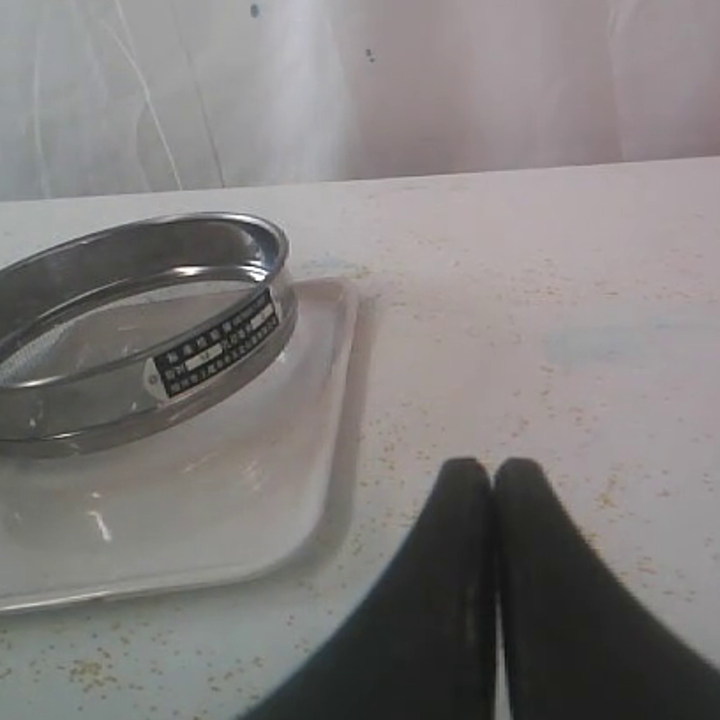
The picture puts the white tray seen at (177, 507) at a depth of 41.5 centimeters.
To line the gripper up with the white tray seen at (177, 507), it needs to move 14.0 centimeters to the left.
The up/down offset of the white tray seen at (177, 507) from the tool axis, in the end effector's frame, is 16.5 centimeters down.
